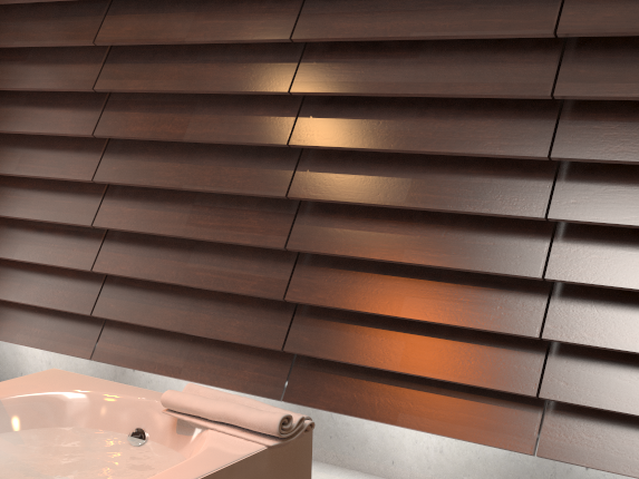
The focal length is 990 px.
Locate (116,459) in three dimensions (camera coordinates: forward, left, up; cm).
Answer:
(240, 49, -53)

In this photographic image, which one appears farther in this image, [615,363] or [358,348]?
[358,348]

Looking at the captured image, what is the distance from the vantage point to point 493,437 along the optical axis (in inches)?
128

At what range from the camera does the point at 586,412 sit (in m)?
3.14

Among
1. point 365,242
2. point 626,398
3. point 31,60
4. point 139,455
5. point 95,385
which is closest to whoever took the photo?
point 139,455

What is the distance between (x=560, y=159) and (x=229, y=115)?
1332 millimetres

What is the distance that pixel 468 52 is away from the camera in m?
3.24

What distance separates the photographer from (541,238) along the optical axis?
3151 millimetres

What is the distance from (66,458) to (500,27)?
1823 millimetres

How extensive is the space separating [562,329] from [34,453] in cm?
161

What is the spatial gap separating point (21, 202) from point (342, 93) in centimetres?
175

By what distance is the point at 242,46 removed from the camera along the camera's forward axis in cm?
376

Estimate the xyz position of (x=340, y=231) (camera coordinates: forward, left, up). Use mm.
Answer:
(3532, -76, 30)

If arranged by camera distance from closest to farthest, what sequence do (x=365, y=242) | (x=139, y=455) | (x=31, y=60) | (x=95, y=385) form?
(x=139, y=455), (x=95, y=385), (x=365, y=242), (x=31, y=60)

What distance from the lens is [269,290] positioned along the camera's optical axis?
3.69m

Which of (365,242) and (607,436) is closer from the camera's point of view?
(607,436)

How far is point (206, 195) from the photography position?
391 cm

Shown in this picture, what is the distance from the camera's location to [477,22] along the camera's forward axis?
3155mm

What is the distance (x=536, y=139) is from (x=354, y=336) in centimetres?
98

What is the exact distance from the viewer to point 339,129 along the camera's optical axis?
11.4 ft

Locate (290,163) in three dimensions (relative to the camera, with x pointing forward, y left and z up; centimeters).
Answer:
(365, 11, 28)

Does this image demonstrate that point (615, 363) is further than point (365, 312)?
No

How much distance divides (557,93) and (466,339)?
0.88 meters
